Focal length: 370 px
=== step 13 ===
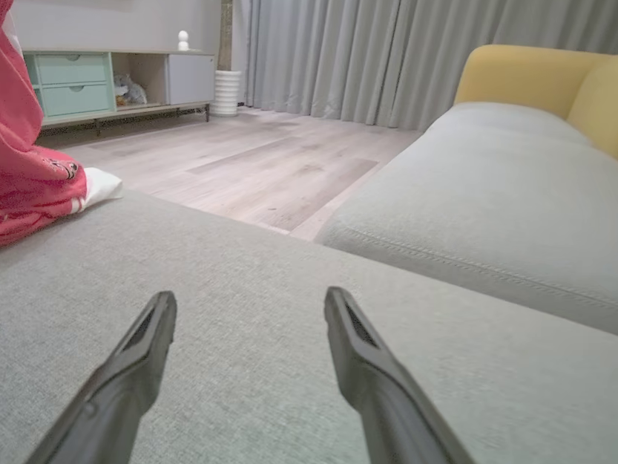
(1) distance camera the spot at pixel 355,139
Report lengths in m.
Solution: 2.91m
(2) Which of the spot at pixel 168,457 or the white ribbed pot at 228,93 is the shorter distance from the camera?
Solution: The spot at pixel 168,457
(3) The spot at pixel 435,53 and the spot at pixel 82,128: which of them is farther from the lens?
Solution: The spot at pixel 435,53
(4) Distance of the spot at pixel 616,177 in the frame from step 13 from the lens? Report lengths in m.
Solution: 0.89m
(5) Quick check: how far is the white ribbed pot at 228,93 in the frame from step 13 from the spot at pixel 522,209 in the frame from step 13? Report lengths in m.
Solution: 3.07m
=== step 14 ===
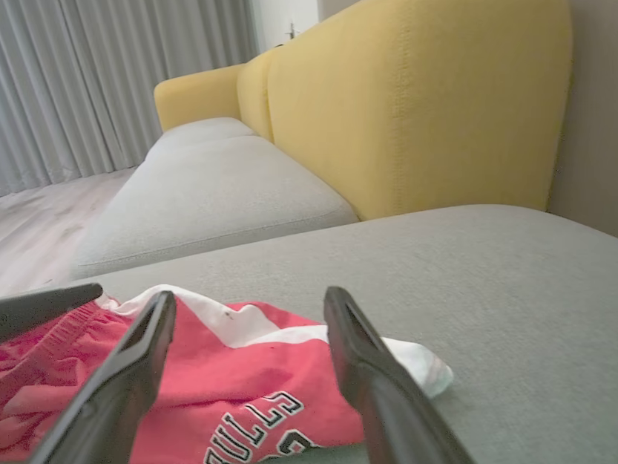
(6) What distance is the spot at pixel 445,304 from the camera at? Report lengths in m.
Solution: 0.32m
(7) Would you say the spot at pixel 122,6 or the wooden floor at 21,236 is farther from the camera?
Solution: The spot at pixel 122,6
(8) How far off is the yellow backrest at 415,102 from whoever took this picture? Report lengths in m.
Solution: 0.61m
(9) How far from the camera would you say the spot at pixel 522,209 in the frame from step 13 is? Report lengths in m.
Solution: 0.57m
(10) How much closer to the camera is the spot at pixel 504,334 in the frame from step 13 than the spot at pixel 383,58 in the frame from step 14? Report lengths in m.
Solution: 0.36m
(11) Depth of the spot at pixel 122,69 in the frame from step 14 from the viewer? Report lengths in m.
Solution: 3.23m
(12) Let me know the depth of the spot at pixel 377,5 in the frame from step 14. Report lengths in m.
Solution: 0.66m
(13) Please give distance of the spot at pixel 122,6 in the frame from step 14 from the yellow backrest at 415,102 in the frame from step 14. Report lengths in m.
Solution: 3.50m
